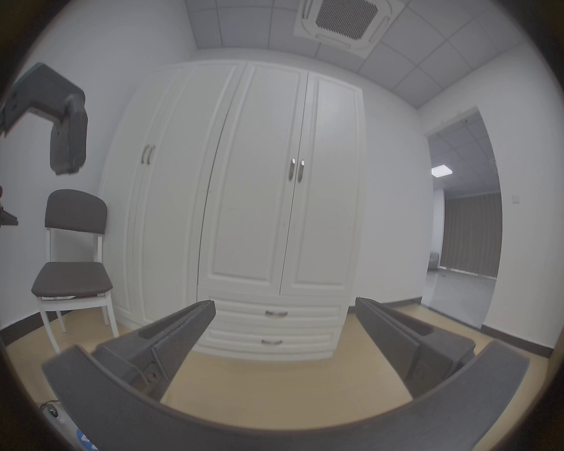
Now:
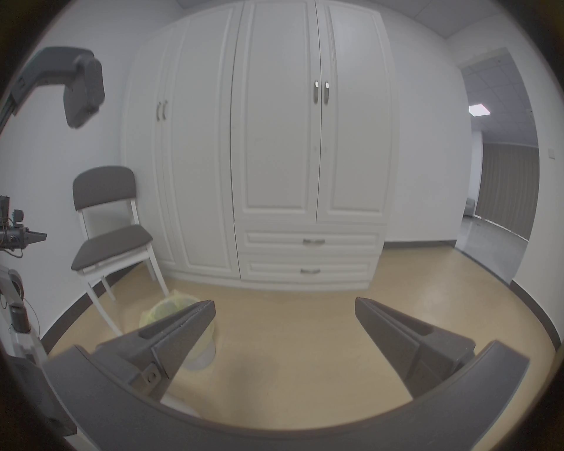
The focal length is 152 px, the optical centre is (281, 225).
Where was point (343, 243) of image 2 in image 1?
[306, 315]
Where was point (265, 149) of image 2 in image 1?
[236, 220]
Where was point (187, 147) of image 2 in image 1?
[163, 201]
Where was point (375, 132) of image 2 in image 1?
[341, 212]
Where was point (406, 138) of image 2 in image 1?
[371, 209]
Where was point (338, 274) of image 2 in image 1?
[301, 345]
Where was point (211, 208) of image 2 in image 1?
[176, 267]
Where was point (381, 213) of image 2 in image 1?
[344, 286]
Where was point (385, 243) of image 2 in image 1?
[349, 308]
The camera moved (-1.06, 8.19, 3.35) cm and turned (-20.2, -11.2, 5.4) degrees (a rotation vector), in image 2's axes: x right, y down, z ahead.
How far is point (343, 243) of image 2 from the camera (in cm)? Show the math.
In image 1: (306, 315)
Lens distortion: too large to triangulate
Depth ~ 74.5 cm
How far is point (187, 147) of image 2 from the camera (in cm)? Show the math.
In image 1: (163, 201)
Lens distortion: too large to triangulate
Depth ~ 61.3 cm
